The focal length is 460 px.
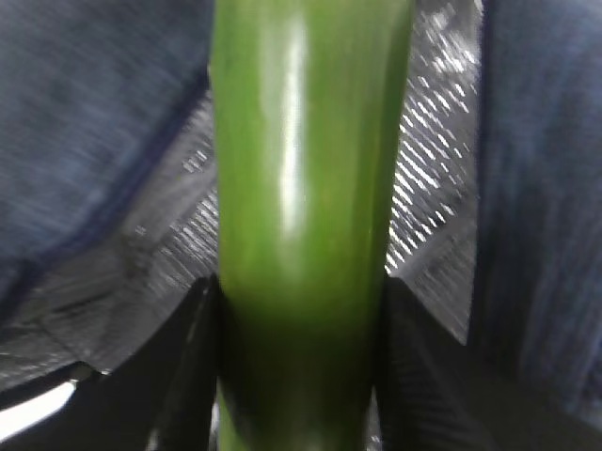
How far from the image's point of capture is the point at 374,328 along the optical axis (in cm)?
10.0

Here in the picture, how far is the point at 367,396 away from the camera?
104 millimetres

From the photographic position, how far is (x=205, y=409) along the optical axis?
0.088m

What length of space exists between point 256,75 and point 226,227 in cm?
3.1

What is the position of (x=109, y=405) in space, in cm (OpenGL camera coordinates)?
(-2.8, -2.8, -6.6)

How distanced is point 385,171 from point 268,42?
0.032m

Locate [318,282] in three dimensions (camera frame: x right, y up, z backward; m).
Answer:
(0.003, -0.014, -0.087)

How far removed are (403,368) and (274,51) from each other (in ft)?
0.200

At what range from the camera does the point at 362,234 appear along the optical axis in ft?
0.291

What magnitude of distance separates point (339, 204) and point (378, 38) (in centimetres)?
3.0

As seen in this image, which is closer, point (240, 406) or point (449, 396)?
point (449, 396)

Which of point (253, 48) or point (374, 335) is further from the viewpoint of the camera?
point (374, 335)

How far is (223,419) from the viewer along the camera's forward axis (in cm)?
10.7

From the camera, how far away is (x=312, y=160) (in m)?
0.082

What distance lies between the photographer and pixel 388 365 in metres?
0.095

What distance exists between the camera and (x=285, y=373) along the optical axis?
0.093 meters

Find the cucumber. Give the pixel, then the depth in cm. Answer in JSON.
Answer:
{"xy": [301, 188], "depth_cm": 8.3}
